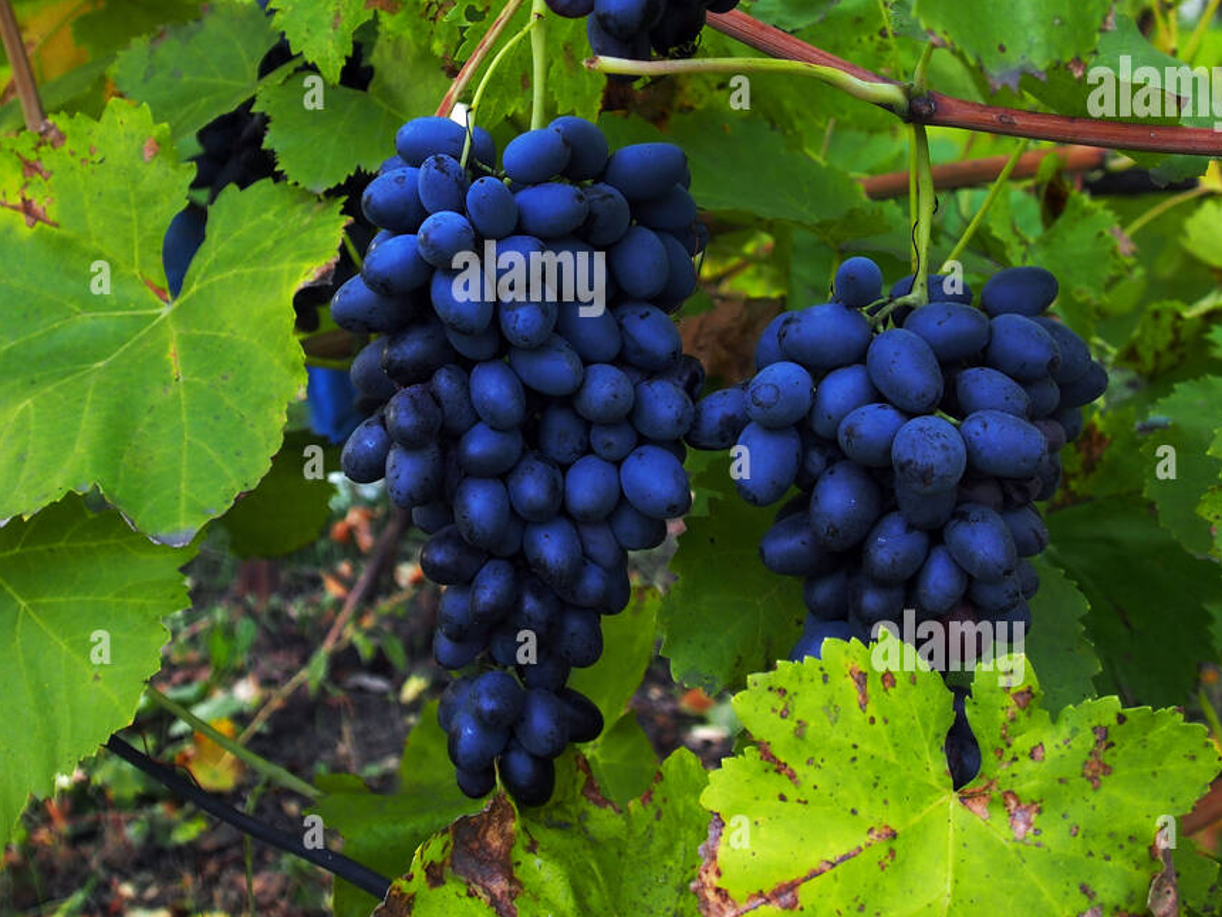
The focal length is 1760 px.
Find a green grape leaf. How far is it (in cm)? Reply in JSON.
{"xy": [935, 849], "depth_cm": 50.7}
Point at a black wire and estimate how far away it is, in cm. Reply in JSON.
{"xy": [246, 821], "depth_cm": 70.0}
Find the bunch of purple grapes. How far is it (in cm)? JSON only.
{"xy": [526, 411], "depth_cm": 53.7}
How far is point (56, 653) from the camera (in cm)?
61.5
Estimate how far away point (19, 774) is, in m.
0.61
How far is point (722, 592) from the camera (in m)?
0.62
